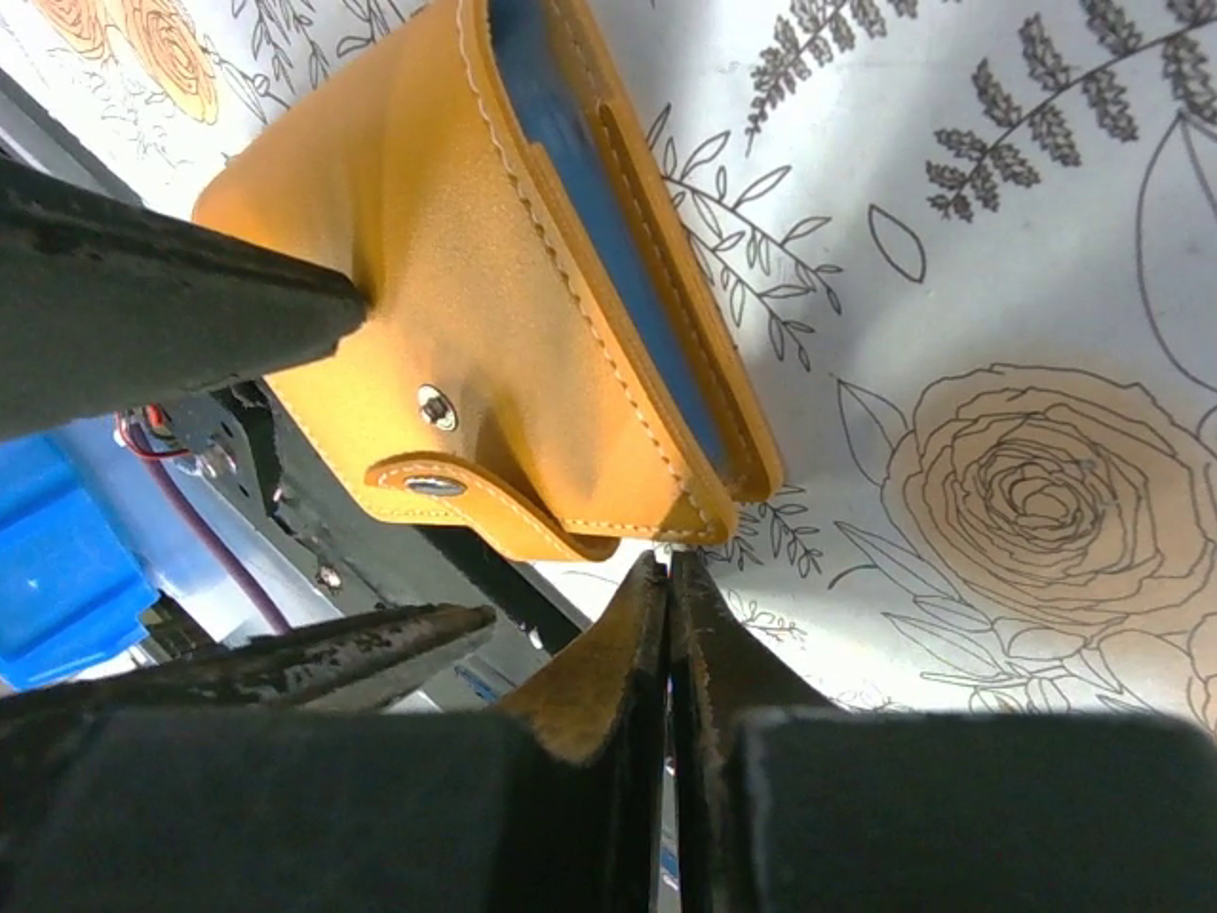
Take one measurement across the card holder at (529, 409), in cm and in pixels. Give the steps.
Physical size ≈ 8.0 cm
Edge pixels: (365, 54), (589, 558)
Size in the image = √((589 − 365)² + (558 − 54)²) = 552 px
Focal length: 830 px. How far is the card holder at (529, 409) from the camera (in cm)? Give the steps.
Depth = focal length × physical size ÷ size in the image = 830 × 8.0 ÷ 552 = 12.0 cm
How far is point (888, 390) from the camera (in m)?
0.10
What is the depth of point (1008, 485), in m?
0.10
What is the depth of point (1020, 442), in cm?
9.2
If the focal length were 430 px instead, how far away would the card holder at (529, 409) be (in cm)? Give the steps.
Depth = focal length × physical size ÷ size in the image = 430 × 8.0 ÷ 552 = 6.2 cm
